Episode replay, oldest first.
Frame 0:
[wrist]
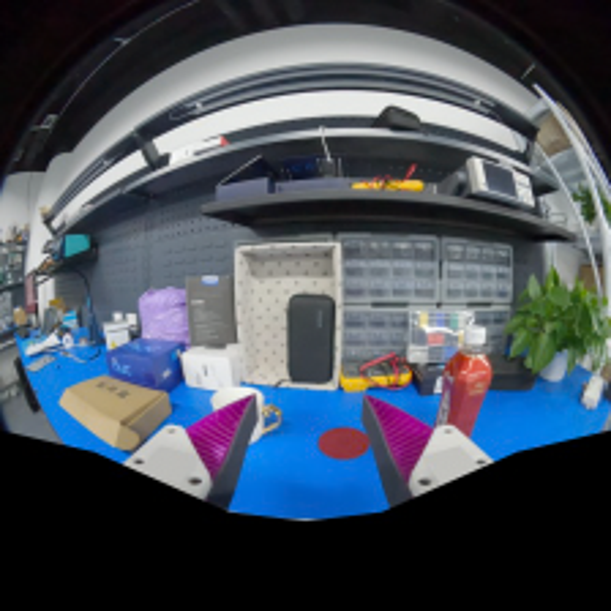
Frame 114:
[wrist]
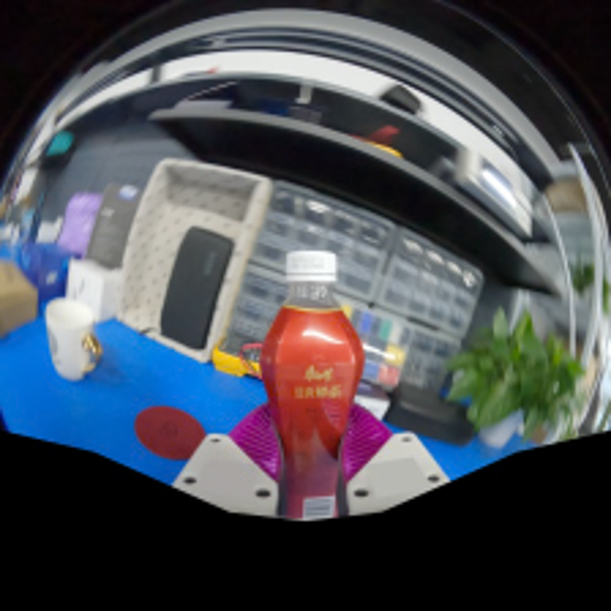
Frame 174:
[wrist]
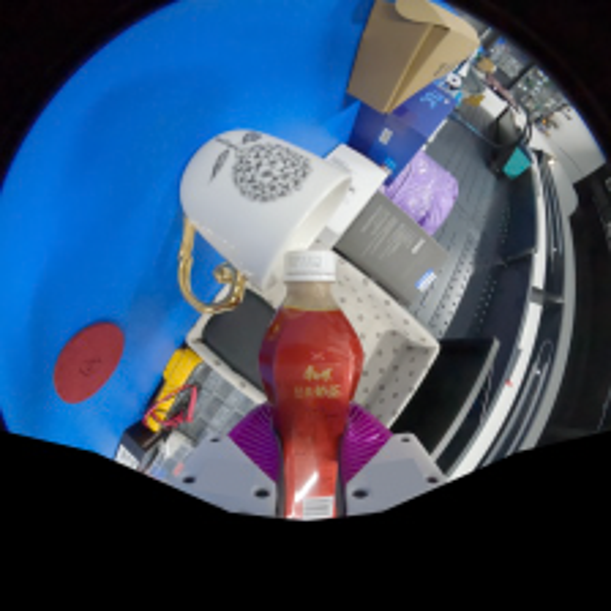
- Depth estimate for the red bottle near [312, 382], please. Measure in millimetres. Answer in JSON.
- {"result_mm": 94}
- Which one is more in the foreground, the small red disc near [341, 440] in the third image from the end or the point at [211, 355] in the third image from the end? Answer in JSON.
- {"result": "small red disc near [341, 440] in the third image from the end"}
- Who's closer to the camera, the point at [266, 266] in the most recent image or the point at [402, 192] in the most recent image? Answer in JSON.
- {"result": "point at [266, 266] in the most recent image"}
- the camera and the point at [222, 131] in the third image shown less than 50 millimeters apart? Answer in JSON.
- {"result": false}
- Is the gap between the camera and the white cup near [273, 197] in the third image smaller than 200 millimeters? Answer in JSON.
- {"result": true}
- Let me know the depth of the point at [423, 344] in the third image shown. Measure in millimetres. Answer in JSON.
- {"result_mm": 391}
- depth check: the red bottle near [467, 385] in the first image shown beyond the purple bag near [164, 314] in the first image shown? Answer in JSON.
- {"result": false}
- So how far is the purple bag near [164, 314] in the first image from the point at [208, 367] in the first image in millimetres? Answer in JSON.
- {"result_mm": 236}
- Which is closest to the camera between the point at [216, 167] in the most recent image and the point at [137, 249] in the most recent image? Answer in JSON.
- {"result": "point at [216, 167] in the most recent image"}
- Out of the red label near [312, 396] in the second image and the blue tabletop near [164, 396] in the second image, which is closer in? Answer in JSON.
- {"result": "red label"}
